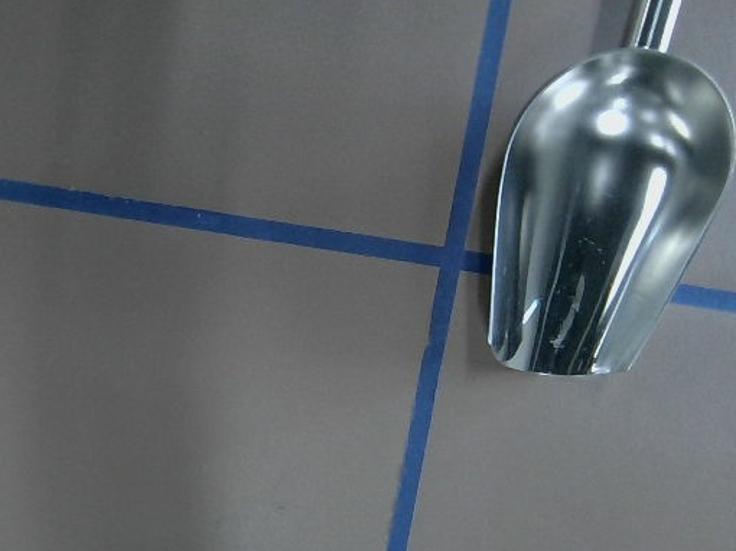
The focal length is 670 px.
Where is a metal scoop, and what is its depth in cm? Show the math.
Position in the image: (618, 157)
Edges: (510, 143), (706, 227)
Size in the image = sqrt((706 - 510)^2 + (227 - 143)^2) = 213 px
Physical size: about 9.3 cm
Depth = focal length * physical size / size in the image = 670 * 9.3 / 213 = 29.3 cm
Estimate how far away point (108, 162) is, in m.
0.320
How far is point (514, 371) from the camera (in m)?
0.331
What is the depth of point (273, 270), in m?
0.326
